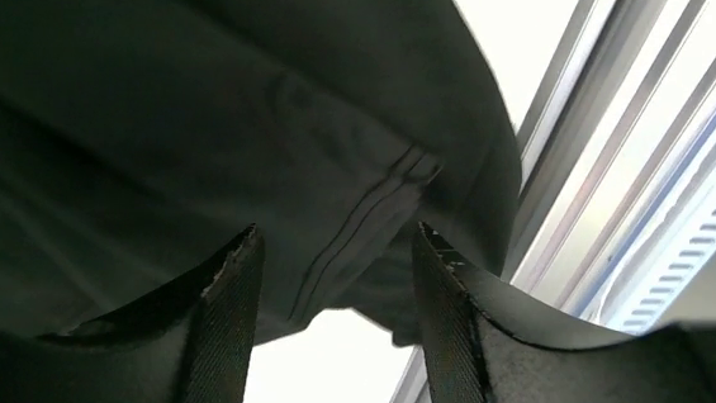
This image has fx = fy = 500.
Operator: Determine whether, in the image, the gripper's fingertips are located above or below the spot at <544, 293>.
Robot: Above.
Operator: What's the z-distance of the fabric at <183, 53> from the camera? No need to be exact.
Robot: 17 centimeters.
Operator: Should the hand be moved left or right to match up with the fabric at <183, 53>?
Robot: Left.
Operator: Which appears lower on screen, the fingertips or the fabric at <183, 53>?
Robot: The fingertips.
